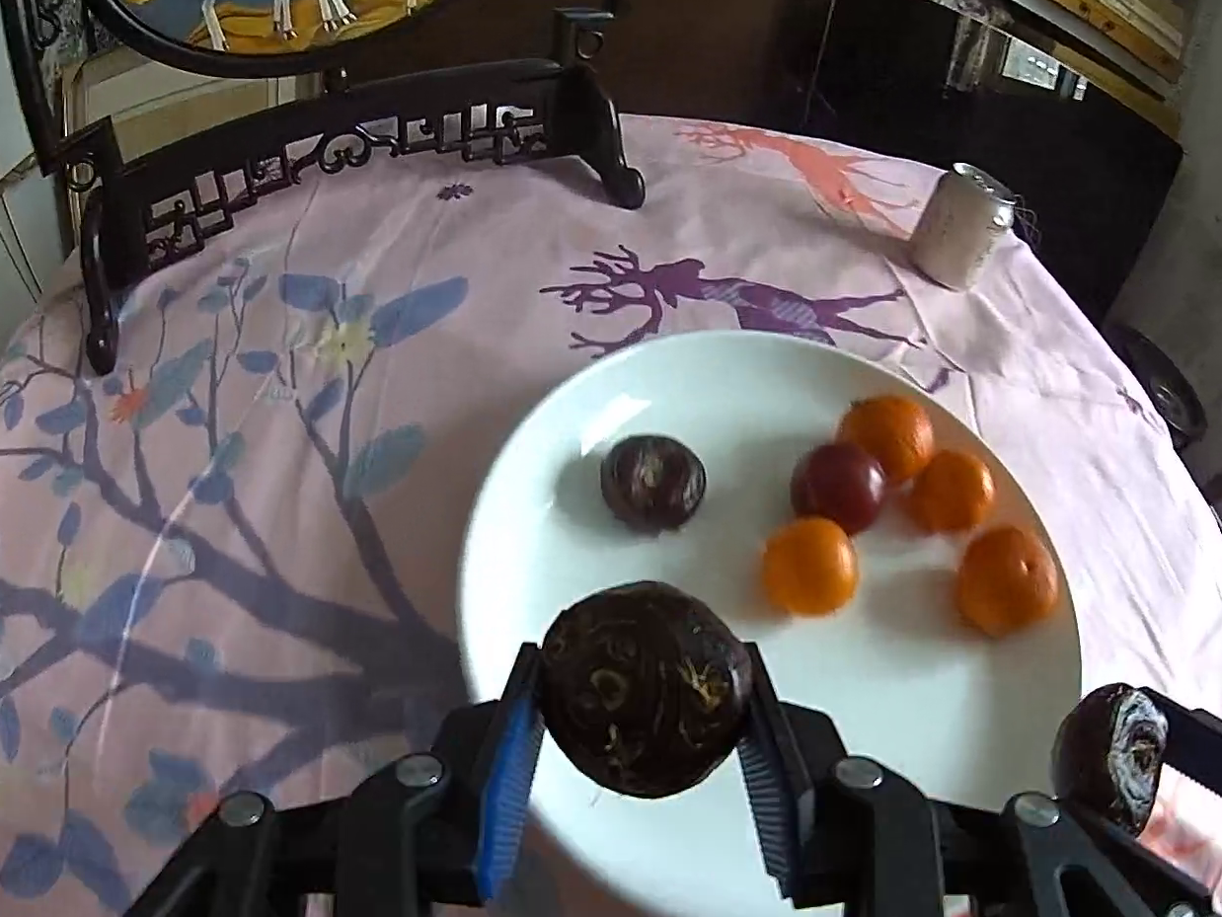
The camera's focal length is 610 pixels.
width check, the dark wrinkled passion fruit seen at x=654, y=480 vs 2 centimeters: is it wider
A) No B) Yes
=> B
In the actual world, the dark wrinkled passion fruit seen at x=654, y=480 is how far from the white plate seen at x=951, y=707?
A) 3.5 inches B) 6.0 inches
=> B
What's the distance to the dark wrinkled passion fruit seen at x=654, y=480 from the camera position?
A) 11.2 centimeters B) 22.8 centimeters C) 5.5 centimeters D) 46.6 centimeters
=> B
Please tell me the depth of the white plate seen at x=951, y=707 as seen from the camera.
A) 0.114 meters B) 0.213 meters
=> B
